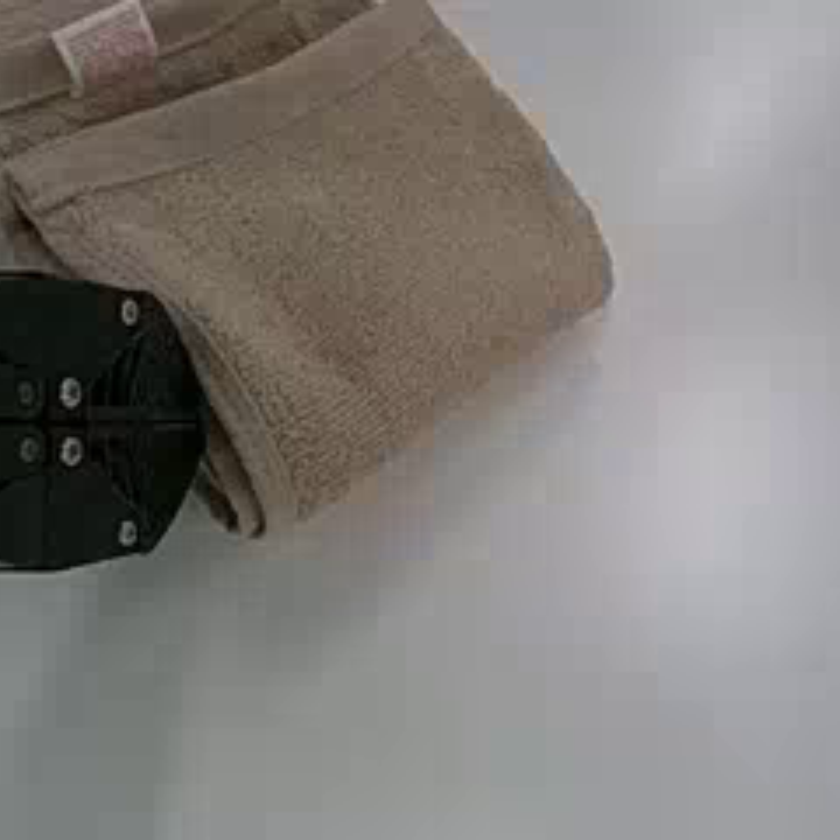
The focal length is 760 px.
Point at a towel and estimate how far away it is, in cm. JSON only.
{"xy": [337, 204], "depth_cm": 24.6}
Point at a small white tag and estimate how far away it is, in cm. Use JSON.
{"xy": [106, 43], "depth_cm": 23.3}
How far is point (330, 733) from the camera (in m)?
0.207
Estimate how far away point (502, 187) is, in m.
0.283
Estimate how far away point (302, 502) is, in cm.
20.8
